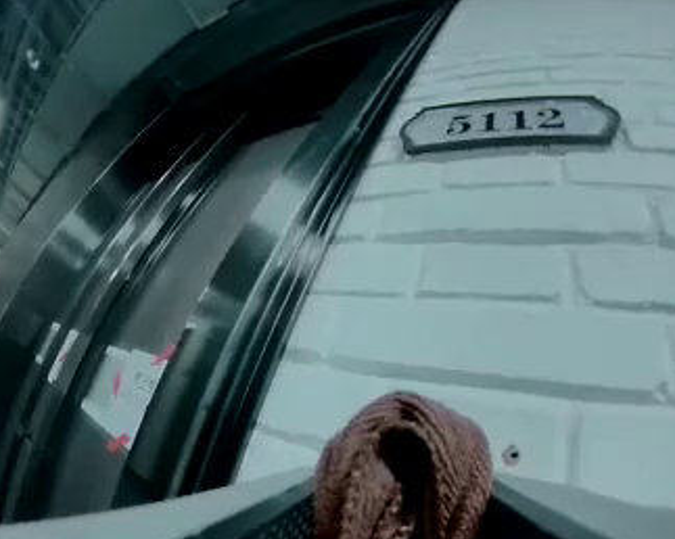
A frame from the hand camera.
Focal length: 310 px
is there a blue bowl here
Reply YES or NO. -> NO.
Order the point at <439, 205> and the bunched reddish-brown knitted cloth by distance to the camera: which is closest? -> It looks like the bunched reddish-brown knitted cloth is nearer.
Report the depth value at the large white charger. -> I can't spot any large white charger.
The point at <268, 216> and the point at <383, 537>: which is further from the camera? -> Looks like the point at <268, 216>.
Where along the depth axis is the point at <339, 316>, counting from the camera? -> 270 mm from the camera.
